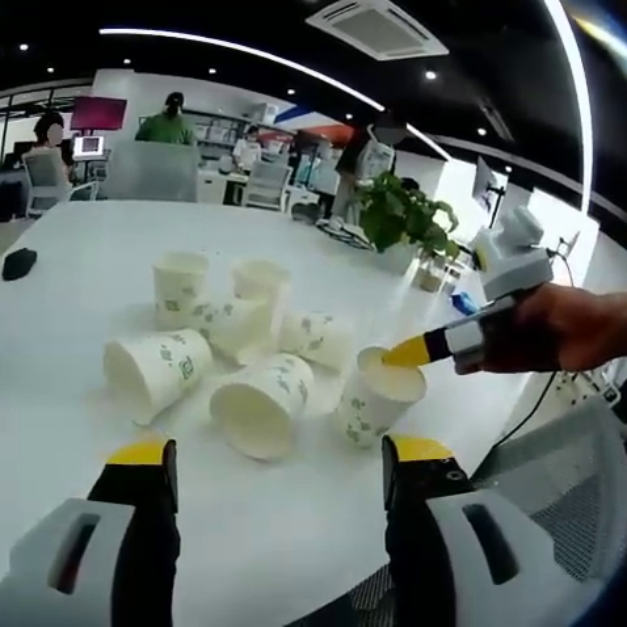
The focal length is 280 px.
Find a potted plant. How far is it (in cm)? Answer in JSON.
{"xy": [398, 214], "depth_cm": 70.0}
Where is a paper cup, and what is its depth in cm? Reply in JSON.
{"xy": [150, 370], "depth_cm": 18.5}
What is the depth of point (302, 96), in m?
4.183
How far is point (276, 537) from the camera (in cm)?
15.3
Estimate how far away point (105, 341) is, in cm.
28.0
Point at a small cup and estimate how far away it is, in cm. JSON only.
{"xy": [316, 337], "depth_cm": 31.0}
